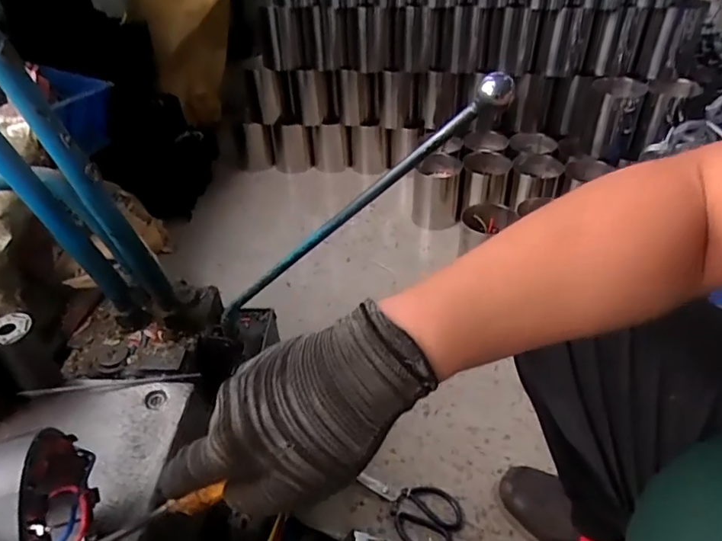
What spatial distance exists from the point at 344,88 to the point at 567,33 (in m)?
0.583

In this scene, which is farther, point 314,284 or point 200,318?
point 314,284

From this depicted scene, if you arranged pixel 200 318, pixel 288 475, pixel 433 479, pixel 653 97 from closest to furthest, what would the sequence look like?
pixel 288 475 < pixel 200 318 < pixel 433 479 < pixel 653 97

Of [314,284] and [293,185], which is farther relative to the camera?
[293,185]

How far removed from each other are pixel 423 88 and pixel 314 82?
30.3 cm

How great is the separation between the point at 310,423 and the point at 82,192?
0.376 metres

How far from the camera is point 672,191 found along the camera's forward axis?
1.104 ft

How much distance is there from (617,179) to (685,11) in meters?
1.115

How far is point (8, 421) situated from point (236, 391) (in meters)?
0.301

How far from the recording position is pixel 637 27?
1.283m

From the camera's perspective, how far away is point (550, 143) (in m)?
1.438

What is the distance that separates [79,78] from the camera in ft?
4.051

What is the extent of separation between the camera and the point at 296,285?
1.288 m

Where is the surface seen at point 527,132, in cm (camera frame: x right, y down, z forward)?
(45.6, -37.9, 148.2)

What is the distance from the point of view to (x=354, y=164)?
5.460 ft

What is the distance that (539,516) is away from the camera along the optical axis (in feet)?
2.526

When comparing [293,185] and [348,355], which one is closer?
[348,355]

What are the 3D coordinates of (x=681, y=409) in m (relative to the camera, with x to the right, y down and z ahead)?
(0.282, 0.123, 0.478)

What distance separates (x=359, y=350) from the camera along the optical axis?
0.295m

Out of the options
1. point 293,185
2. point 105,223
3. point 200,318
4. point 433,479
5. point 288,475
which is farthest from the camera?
point 293,185

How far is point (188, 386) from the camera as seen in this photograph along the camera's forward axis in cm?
49.4

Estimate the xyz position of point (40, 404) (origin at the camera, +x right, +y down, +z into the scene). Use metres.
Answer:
(-0.287, 0.120, 0.480)

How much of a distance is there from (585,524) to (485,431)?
279 millimetres
